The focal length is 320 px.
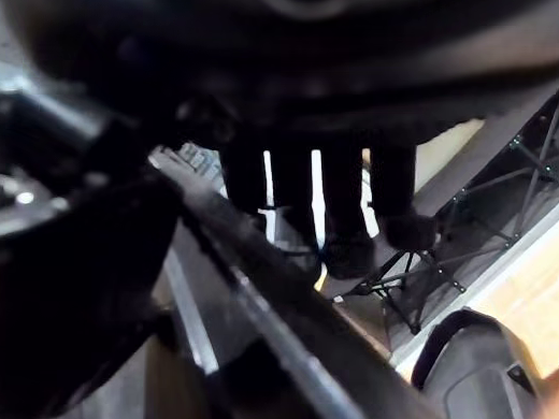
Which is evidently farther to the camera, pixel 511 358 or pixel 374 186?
pixel 511 358

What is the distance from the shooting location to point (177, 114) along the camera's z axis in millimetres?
62

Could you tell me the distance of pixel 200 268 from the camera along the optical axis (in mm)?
70

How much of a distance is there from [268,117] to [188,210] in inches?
1.12

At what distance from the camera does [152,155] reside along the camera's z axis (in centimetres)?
6.5

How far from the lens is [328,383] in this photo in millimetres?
47

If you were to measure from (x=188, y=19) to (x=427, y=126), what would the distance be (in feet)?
0.168

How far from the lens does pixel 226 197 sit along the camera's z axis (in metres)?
0.105

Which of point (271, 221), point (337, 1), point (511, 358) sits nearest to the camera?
point (337, 1)

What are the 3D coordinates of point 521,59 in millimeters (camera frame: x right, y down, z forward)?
(39, -24, 52)

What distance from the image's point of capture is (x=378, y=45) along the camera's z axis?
0.049 m

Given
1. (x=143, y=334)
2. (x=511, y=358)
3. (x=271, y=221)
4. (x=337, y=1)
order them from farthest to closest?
(x=511, y=358) → (x=271, y=221) → (x=143, y=334) → (x=337, y=1)

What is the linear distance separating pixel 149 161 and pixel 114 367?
42 millimetres

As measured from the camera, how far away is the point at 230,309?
0.062 metres

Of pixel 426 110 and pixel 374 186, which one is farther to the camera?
pixel 374 186

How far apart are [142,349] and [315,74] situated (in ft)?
0.236

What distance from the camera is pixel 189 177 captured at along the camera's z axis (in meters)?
0.093

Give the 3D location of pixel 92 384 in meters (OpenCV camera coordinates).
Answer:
(-0.037, 0.035, 0.063)

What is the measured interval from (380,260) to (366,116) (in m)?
0.078

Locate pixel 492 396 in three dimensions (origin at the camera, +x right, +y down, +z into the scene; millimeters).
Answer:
(169, 149, 246)

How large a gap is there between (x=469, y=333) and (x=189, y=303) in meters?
0.350

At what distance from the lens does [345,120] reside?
2.49 inches
